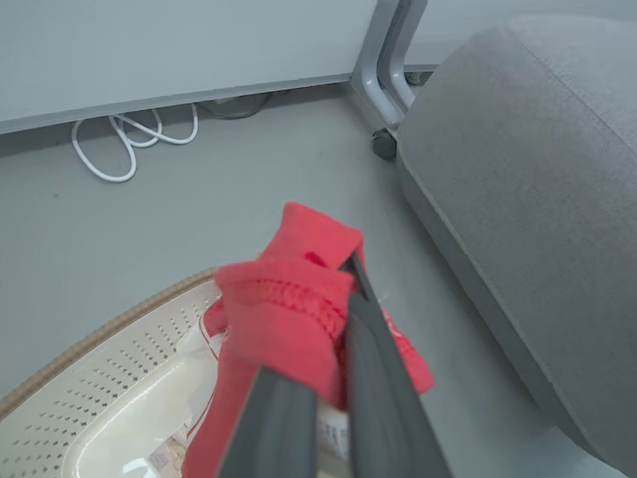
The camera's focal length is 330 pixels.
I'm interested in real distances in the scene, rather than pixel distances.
The distance separating the point at (458, 94) and the point at (375, 221) is roughly 260 millimeters.
A straight line from the point at (318, 154) to the point at (600, 65) would be 447 millimeters long.
The camera sees the point at (200, 178) at a depth of 554 millimeters.
The scene depth at the point at (208, 228) is 513 millimeters.
